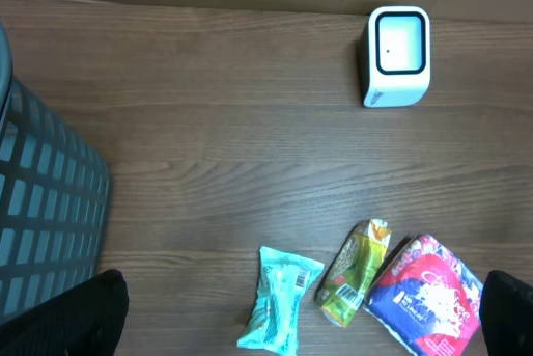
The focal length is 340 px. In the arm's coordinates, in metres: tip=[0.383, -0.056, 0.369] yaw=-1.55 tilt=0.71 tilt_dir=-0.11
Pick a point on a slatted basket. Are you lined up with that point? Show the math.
Slatted basket: pixel (27, 190)
Where the gripper would land if lowered straight down: (266, 261)
Gap right in the image ≈ -0.193 m
Gap up in the image ≈ 0.055 m
Image right, in the arm's axes = (cos(yaw), sin(yaw)) = (cos(-1.55), sin(-1.55)) = (0.021, -1.000)
Image up, in the arm's axes = (-sin(yaw), cos(yaw)) = (1.000, 0.021)
Move = gap right * image right + gap up * image up = -0.193 * (0.021, -1.000) + 0.055 * (1.000, 0.021) = (0.051, 0.194) m
New position = tip + move = (0.383, -0.056) + (0.051, 0.194) = (0.434, 0.138) m
Length of the move = sqrt(0.051^2 + 0.194^2) = 0.201 m
Lined up (within 0.02 m)? 0.201 >= 0.02, so no
